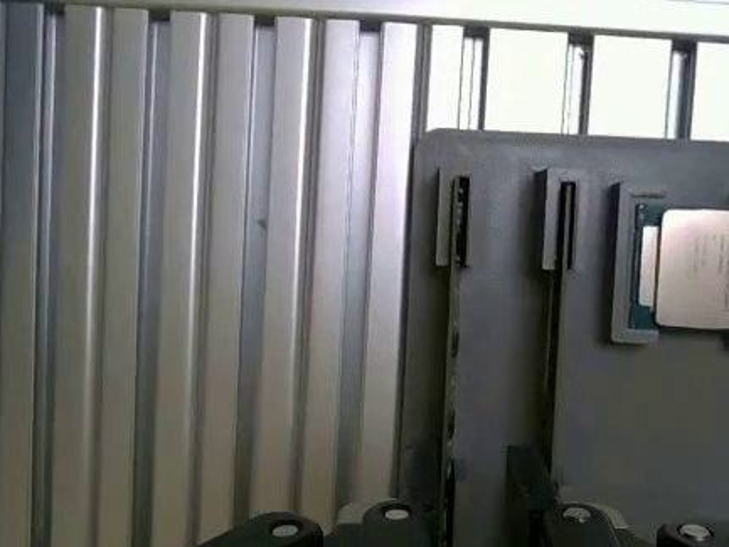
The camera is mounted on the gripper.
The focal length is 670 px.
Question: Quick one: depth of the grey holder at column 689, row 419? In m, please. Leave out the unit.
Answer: 0.241

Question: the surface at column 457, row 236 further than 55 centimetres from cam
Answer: No.

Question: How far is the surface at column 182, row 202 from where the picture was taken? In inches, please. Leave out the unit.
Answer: 10.3

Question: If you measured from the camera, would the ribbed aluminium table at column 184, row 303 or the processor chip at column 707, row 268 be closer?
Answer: processor chip

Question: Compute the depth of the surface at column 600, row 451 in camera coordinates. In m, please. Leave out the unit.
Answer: 0.244

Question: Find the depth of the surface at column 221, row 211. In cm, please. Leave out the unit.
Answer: 26.0

